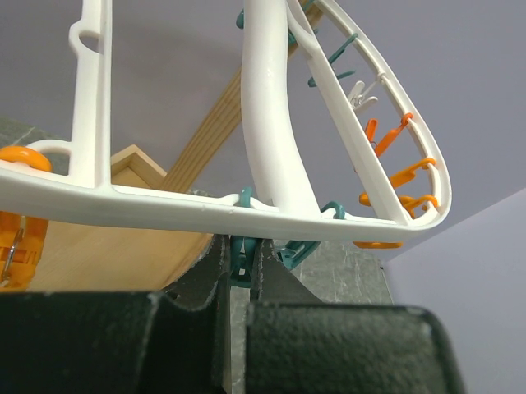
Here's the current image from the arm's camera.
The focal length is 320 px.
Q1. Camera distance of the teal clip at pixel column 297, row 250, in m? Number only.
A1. 0.158

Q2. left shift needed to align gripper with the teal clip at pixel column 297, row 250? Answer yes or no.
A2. no

